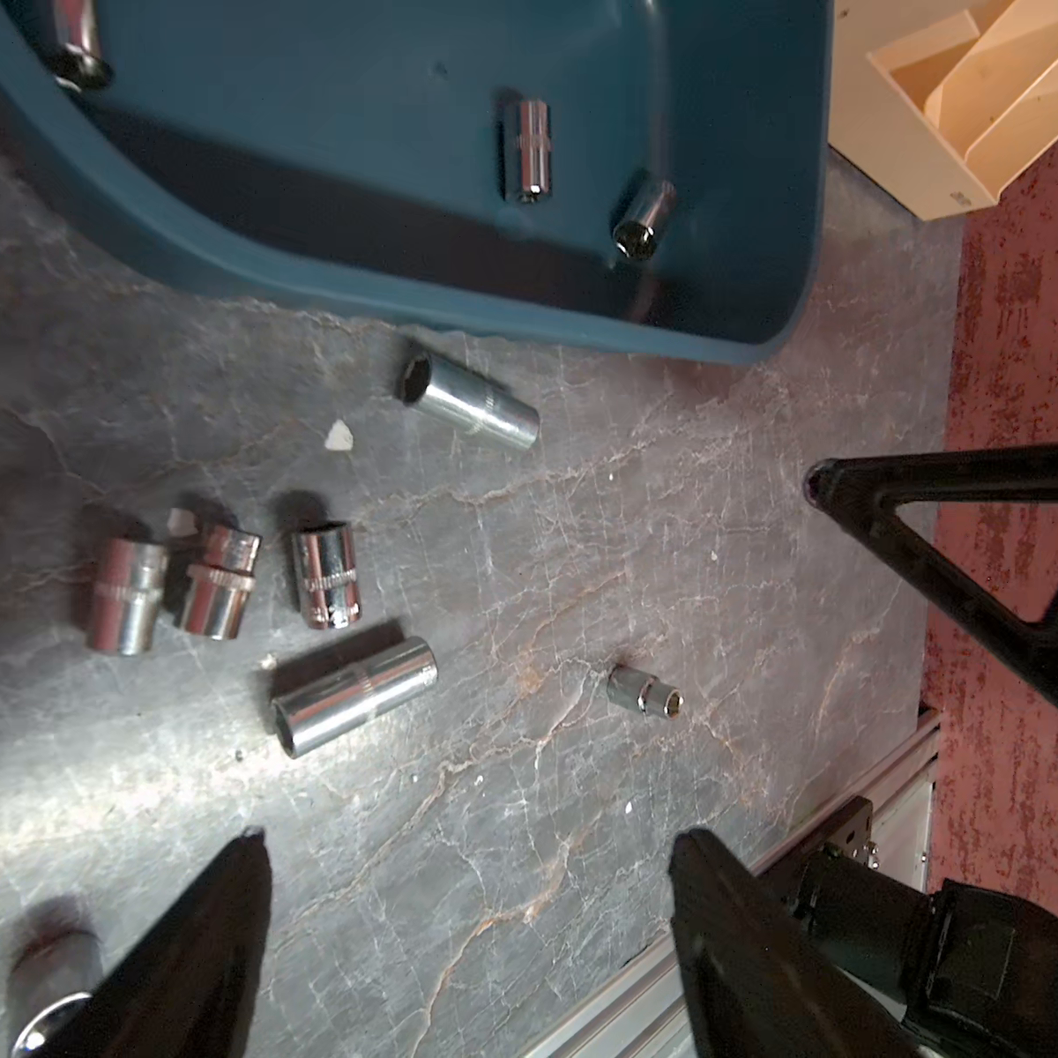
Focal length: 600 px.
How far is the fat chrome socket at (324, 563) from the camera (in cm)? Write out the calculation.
Actual size ≈ 2.6 cm
Edges: (320, 527), (333, 629)
Size in pixels = √((333 - 320)² + (629 - 527)²) = 103 px
Distance = focal length × actual size / size in pixels = 600 × 2.6 / 103 = 15.1 cm
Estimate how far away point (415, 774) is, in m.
0.20
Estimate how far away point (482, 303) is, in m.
0.12
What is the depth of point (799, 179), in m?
0.21
